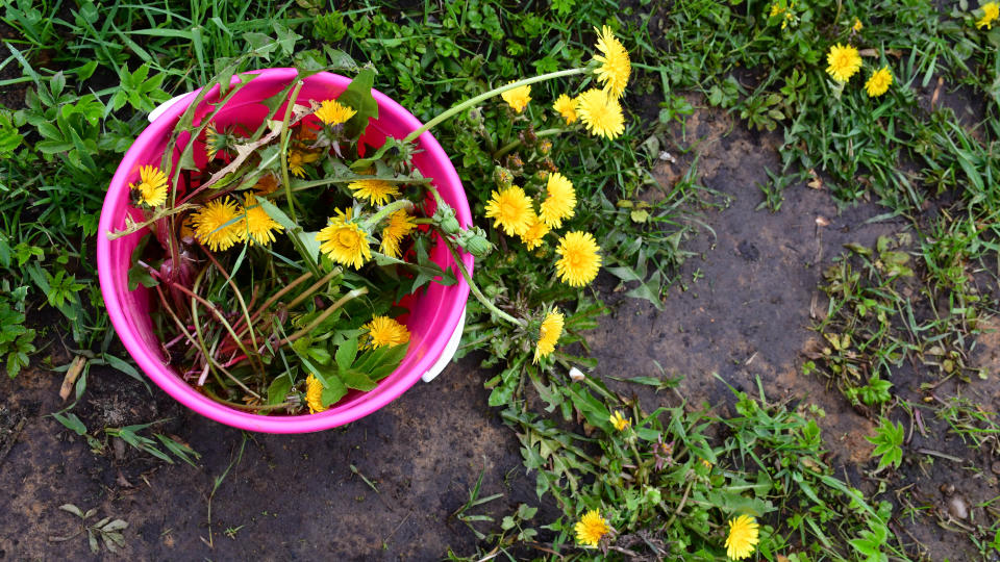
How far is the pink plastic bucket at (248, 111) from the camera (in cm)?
86.0
